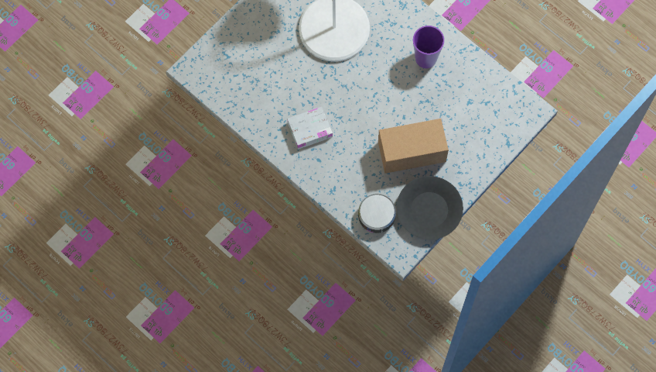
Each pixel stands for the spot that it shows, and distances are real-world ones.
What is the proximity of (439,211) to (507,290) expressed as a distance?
0.797 ft

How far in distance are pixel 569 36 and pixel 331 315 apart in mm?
1079

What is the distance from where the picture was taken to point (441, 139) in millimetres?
3336

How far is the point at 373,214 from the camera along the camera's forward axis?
3331mm

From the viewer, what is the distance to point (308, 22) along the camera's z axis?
11.483 feet

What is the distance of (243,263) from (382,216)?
0.845m

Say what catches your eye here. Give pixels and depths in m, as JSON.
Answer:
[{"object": "can", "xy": [377, 213], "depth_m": 3.331}, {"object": "box", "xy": [412, 146], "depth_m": 3.332}]

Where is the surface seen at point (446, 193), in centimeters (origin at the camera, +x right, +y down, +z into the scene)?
(27.1, 1.7, 337.1)

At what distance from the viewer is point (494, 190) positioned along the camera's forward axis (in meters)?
4.142

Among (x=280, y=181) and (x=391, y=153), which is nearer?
(x=391, y=153)

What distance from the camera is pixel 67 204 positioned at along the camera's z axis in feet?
13.579

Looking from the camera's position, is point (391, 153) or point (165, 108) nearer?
point (391, 153)

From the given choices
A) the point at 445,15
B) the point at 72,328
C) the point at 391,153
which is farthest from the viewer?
the point at 445,15

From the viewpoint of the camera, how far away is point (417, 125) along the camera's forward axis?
3.347m

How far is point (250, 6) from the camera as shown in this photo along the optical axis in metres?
3.534

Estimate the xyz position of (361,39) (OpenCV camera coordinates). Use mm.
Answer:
(79, -344, 3485)

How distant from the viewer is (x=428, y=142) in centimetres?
333.4

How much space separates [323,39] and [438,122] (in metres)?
0.356
